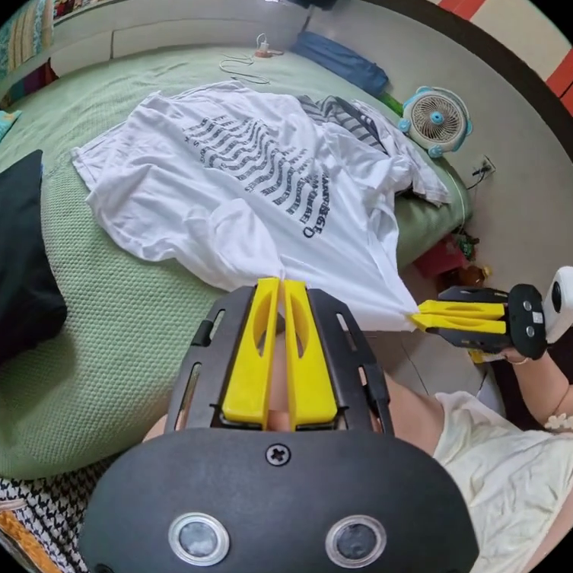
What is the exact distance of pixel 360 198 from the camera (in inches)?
16.51

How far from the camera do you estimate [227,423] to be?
0.199 ft

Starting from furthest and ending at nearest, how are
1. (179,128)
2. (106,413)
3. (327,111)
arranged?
(327,111), (179,128), (106,413)

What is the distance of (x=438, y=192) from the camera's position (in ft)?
2.030

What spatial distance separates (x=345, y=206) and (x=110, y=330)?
47.2cm

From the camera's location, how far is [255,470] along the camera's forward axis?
0.137ft

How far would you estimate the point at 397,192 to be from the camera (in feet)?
1.608

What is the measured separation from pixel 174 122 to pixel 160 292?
0.458 metres

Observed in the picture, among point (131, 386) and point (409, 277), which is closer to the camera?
point (131, 386)

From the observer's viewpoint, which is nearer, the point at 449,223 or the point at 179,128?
the point at 179,128

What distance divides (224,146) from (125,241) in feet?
1.011

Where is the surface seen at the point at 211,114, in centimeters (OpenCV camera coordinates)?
(-20.3, -47.6, 45.8)

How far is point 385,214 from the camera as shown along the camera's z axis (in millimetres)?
461

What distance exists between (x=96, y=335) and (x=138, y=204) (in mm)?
234

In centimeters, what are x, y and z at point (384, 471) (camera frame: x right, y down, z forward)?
(2.7, 4.9, 4.1)

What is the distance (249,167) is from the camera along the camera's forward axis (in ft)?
1.354

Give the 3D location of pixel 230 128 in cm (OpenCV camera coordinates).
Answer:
(-14.2, -40.4, 45.3)

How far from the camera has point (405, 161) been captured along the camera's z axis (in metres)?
0.499

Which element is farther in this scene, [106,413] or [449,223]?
[449,223]

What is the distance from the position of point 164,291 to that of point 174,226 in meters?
0.114

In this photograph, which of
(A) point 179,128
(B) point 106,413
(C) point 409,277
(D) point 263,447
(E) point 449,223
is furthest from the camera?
(C) point 409,277

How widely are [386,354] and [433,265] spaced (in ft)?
2.225

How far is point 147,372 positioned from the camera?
9.89 inches
